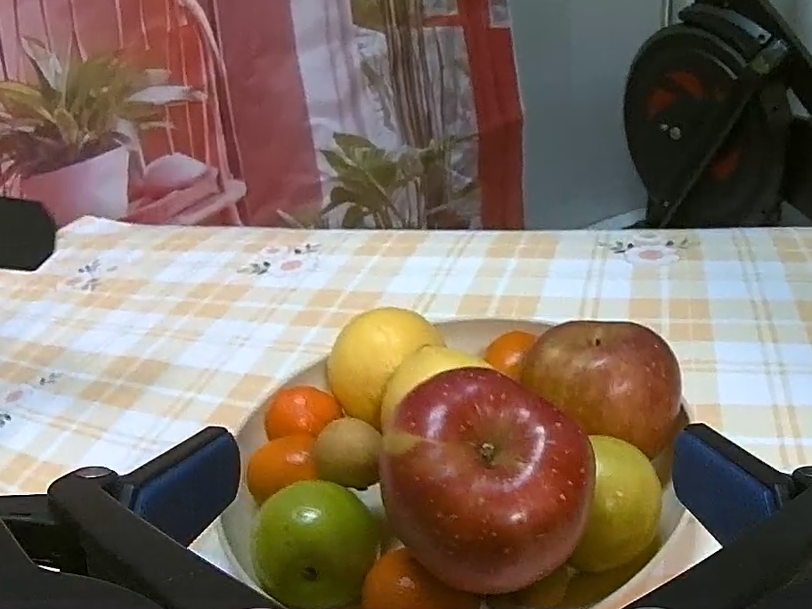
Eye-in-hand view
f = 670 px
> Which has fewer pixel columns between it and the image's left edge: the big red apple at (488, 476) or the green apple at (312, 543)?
the green apple
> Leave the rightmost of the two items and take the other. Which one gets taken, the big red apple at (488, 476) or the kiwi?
the kiwi
